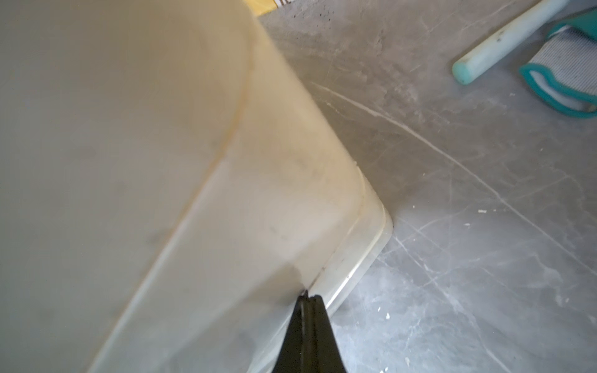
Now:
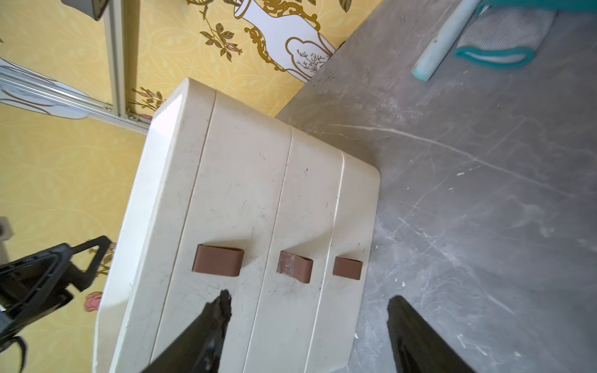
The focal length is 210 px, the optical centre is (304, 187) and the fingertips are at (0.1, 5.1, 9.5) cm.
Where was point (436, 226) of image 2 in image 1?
[442, 262]
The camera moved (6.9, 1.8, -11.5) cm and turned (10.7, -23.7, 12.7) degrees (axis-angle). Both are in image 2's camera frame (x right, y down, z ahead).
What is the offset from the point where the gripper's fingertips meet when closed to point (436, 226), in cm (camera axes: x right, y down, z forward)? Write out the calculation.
Same point in image 1: (442, 262)
Lens distortion: small
Without the rotation = (442, 262) rotated by (-10.7, 23.7, -12.7) degrees = (695, 302)
Shift in x = 695 - 436 = 259 px
Pixels from centre = 695 - 304 = 391 px
Depth = (focal length * move right - pixels from centre * move ahead) / shift = (210 * 6.9 - 391 * (-11.5)) / 259 = (1449 - (-4496.5)) / 259 = 5945.5 / 259 = 23.0 cm
Right of the camera ~ 14.4 cm
Down from the camera ~ 4.0 cm
Offset = (right, down, depth) - fingertips = (14.4, 4.0, 23.0) - (0.1, 5.1, 9.5) = (14.3, -1.1, 13.5) cm
Would closing now pinch that exact spot? no
